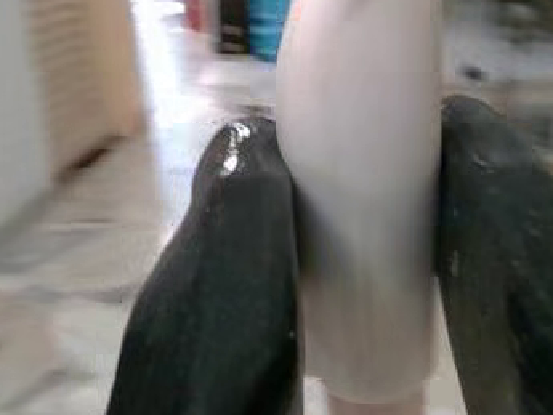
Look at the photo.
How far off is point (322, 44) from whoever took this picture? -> About 71mm.
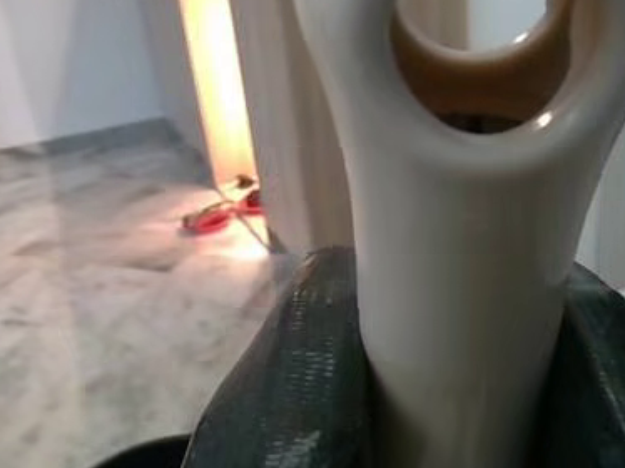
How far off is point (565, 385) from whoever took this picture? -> About 71mm.
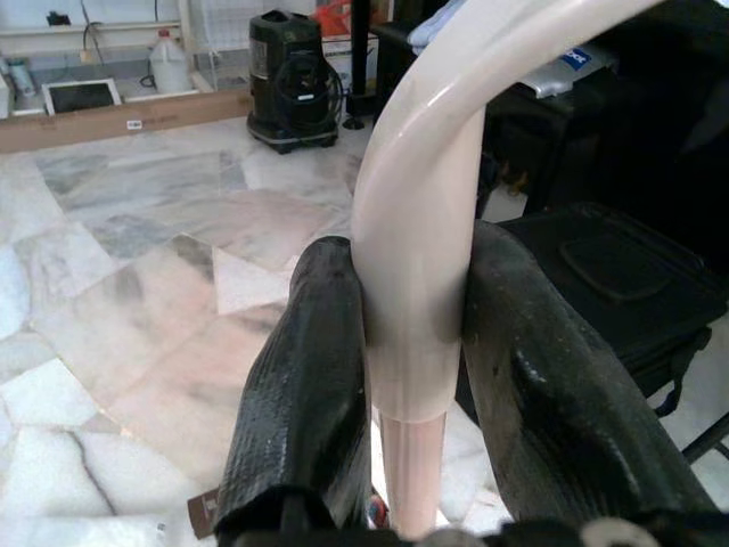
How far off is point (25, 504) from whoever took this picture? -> About 712mm.
